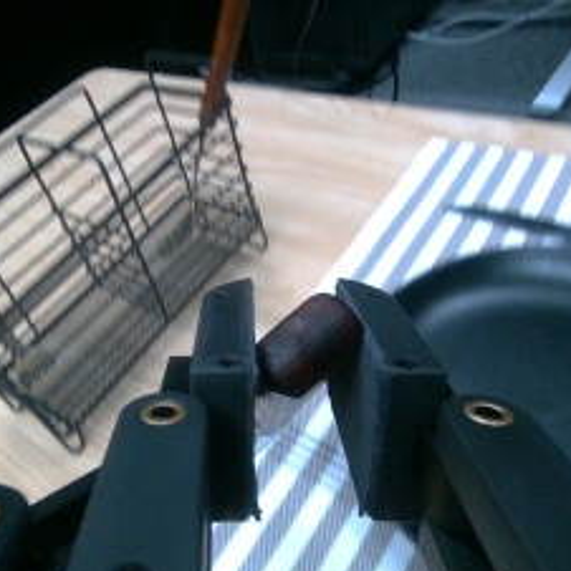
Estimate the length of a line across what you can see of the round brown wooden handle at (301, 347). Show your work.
True size ≈ 1.2 cm
Endpoints: (281, 324), (327, 377)
Size in pixels = √((327 − 281)² + (377 − 324)²) = 70 px
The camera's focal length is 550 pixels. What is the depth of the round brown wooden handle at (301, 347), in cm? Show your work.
Distance from the camera = focal length × true size / size in pixels = 550 × 1.2 / 70 = 9.4 cm
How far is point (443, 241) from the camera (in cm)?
38.6
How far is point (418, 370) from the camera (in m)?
0.07
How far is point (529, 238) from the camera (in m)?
0.37
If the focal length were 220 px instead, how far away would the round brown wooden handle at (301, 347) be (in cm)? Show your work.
Distance from the camera = focal length × true size / size in pixels = 220 × 1.2 / 70 = 3.8 cm
